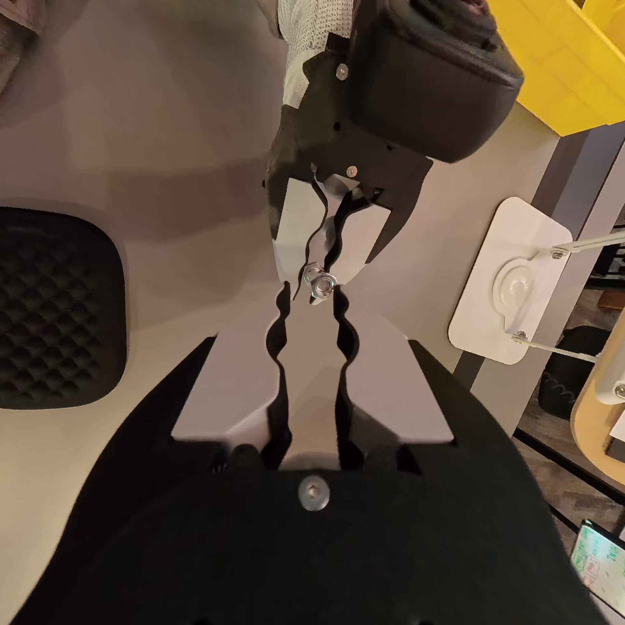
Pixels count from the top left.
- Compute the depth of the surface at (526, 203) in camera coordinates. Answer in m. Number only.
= 0.373
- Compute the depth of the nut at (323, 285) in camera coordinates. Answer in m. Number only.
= 0.164
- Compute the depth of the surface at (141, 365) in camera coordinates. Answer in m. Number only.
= 0.284
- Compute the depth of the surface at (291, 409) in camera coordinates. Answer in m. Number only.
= 0.342
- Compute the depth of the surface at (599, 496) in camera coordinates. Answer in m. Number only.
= 2.718
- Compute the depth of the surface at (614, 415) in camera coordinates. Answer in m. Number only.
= 0.240
